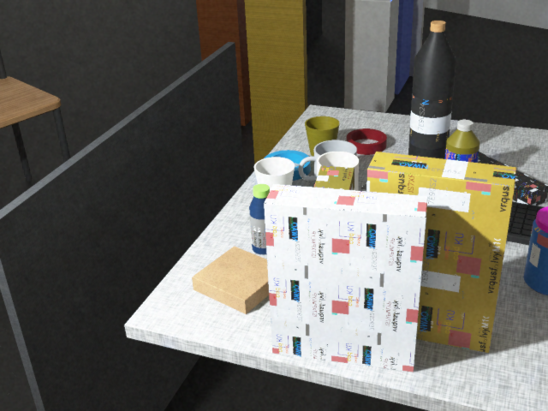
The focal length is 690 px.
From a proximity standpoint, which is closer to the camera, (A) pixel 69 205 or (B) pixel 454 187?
(B) pixel 454 187

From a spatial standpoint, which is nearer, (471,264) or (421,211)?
(421,211)

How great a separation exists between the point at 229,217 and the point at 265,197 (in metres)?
0.191

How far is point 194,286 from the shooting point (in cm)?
119.4

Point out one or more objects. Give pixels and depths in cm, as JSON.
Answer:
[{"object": "bottle", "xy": [432, 95], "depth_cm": 147.9}]

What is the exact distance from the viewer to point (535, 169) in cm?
152.8

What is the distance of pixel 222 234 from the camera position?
53.25 inches

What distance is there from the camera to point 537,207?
1357 millimetres

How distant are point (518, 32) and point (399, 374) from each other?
3952 millimetres

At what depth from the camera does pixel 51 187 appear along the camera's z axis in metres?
1.246

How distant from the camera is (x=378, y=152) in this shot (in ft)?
3.256

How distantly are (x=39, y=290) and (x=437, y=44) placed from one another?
0.926 metres

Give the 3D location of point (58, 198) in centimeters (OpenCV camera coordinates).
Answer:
(-39.4, -1.3, 126.9)

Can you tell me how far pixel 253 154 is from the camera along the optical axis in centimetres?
310.2

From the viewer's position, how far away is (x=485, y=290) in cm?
98.6

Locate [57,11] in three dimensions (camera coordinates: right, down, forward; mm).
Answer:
(-1680, -1507, 5394)

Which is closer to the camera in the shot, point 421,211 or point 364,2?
point 421,211

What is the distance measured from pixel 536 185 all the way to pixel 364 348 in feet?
1.971
